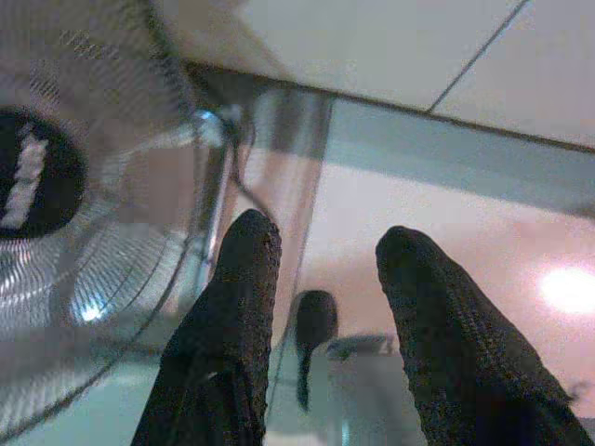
(1) Estimate, in the real 3D scene, the distance from the spot at pixel (237, 246) to the spot at pixel (270, 66). (in cm) Leave out the unit.
Solution: 52.3
(2) Estimate, in the real 3D scene, the distance from the spot at pixel (220, 308) to the spot at pixel (511, 353). (in cm) Leave out the unit.
Solution: 5.0
(3) Estimate, in the real 3D scene, the distance from the spot at pixel (455, 343) to the spot at pixel (535, 84). (in cm) Leave out the unit.
Solution: 51.6
(4) How far is the spot at pixel (32, 98) from where the picture was taken? (in cm) Leave out the unit.
Solution: 28.4
(5) Guess how far the spot at pixel (511, 353) is from the lens. (in cm) Leave out the unit.
Solution: 6.1
(6) Which one is less deep in the scene, the spot at pixel (220, 308) or the spot at pixel (535, 84)?
Solution: spot at pixel (220, 308)
(7) From where this photo was taken, how far away is the spot at pixel (270, 66)? (in cm) Leave out the unit.
Solution: 54.9
